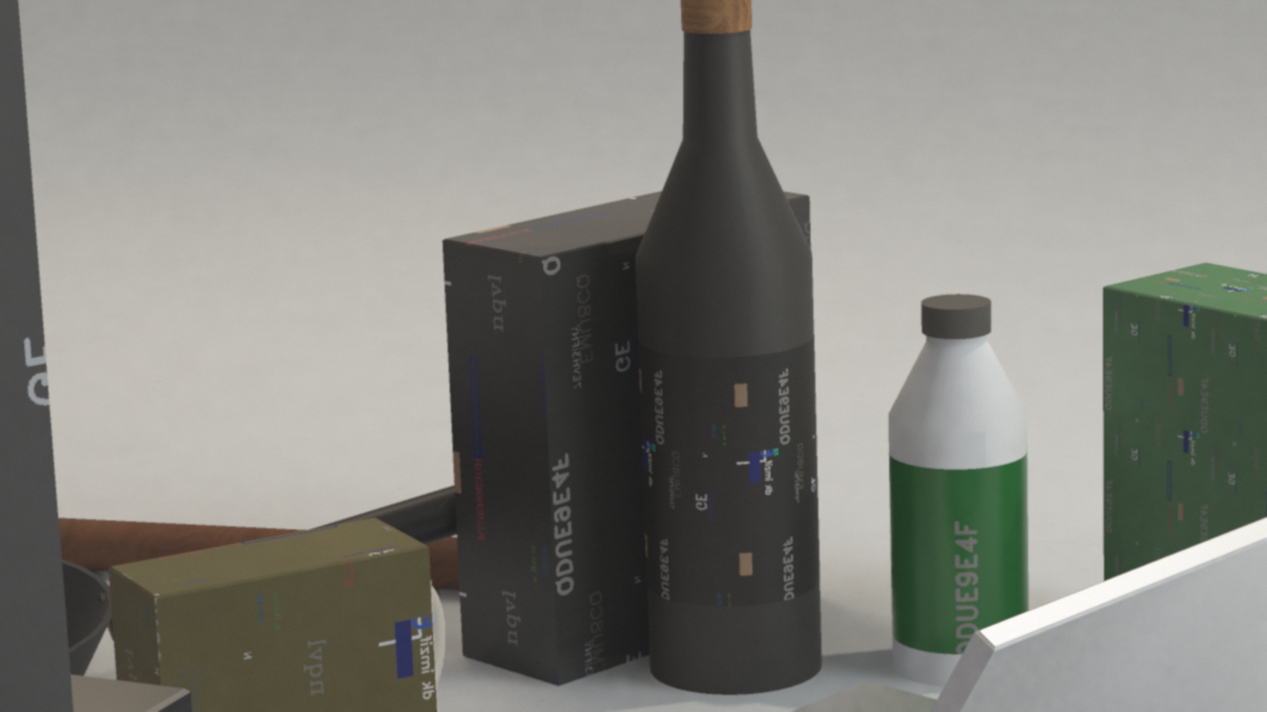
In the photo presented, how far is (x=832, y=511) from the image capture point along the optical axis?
69.43 inches

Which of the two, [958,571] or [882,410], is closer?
[958,571]

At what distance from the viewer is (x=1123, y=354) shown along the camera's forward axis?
4.880 feet

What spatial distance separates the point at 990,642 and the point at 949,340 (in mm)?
527

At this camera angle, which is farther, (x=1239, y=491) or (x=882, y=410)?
(x=882, y=410)

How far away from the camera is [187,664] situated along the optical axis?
1.05 meters

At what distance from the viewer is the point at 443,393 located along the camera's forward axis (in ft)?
6.66

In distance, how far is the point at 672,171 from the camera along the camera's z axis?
147.5 centimetres

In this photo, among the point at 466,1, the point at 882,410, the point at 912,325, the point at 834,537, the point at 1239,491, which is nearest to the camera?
the point at 1239,491

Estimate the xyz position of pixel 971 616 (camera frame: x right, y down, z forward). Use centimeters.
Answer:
(14.5, 11.2, 148.8)

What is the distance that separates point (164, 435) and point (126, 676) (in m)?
0.89

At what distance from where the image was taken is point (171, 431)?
77.44 inches

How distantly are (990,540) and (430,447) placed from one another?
19.96 inches

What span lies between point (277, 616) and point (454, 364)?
469 mm

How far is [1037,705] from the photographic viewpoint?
1008 mm

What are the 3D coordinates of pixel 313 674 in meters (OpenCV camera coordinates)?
(-0.099, 0.099, 1.072)

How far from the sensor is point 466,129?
9.532 ft

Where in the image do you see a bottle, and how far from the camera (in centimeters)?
(728, 392), 146.5 centimeters
